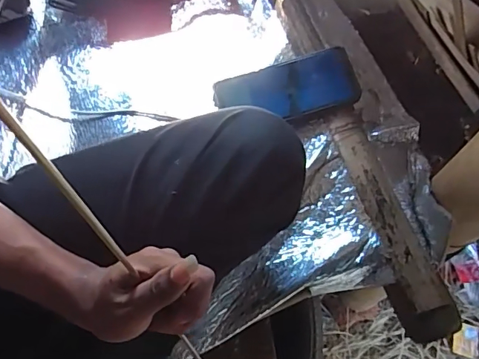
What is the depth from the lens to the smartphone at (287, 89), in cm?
58.5
